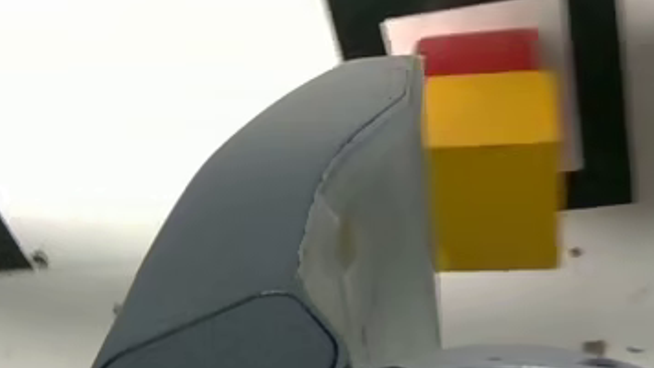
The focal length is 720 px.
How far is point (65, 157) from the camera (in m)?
0.292
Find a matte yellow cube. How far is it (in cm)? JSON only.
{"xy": [491, 124], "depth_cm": 18.5}
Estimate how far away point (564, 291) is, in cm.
30.0
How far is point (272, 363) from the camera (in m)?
0.069
